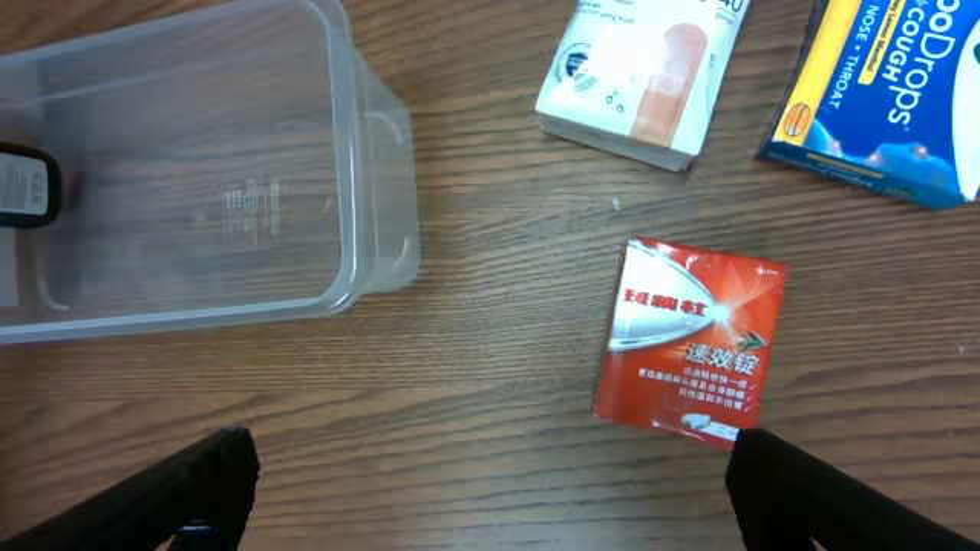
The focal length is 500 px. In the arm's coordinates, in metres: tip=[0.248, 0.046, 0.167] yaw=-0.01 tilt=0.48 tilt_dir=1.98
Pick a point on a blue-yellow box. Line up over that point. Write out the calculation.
Blue-yellow box: at (876, 127)
Going straight down, the gripper lands at: (555, 342)
Offset right in the picture ≈ 0.137 m
Offset up in the picture ≈ 0.099 m
Picture right, in the arm's axes = (cos(yaw), sin(yaw)) = (cos(-0.01), sin(-0.01)) = (1.000, -0.010)
Picture up, in the arm's axes = (-sin(yaw), cos(yaw)) = (0.010, 1.000)
Move = offset right × picture right + offset up × picture up = 0.137 × (1.000, -0.010) + 0.099 × (0.010, 1.000) = (0.138, 0.098) m
Target = tip + move = (0.248, 0.046) + (0.138, 0.098) = (0.386, 0.144) m
Length of the move = √(0.138² + 0.098²) = 0.169 m
Lined up before the move (within 0.02 m)? 0.169 ≥ 0.02, so no
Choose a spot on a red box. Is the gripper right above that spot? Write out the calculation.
Red box: at (699, 297)
Going straight down, the gripper lands at: (555, 342)
Offset right in the picture ≈ 0.067 m
Offset up in the picture ≈ 0.027 m
Picture right, in the arm's axes = (cos(yaw), sin(yaw)) = (cos(-0.01), sin(-0.01)) = (1.000, -0.010)
Picture up, in the arm's axes = (-sin(yaw), cos(yaw)) = (0.010, 1.000)
Move = offset right × picture right + offset up × picture up = 0.067 × (1.000, -0.010) + 0.027 × (0.010, 1.000) = (0.067, 0.026) m
Target = tip + move = (0.248, 0.046) + (0.067, 0.026) = (0.315, 0.072) m
Length of the move = √(0.067² + 0.026²) = 0.072 m
Lined up (within 0.02 m)? 0.072 ≥ 0.02, so no
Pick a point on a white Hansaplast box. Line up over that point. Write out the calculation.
White Hansaplast box: at (631, 89)
Going straight down, the gripper lands at: (555, 342)
Offset right in the picture ≈ 0.037 m
Offset up in the picture ≈ 0.121 m
Picture right, in the arm's axes = (cos(yaw), sin(yaw)) = (cos(-0.01), sin(-0.01)) = (1.000, -0.010)
Picture up, in the arm's axes = (-sin(yaw), cos(yaw)) = (0.010, 1.000)
Move = offset right × picture right + offset up × picture up = 0.037 × (1.000, -0.010) + 0.121 × (0.010, 1.000) = (0.038, 0.121) m
Target = tip + move = (0.248, 0.046) + (0.038, 0.121) = (0.286, 0.167) m
Length of the move = √(0.038² + 0.121²) = 0.127 m
Lined up before the move (within 0.02 m)? 0.127 ≥ 0.02, so no
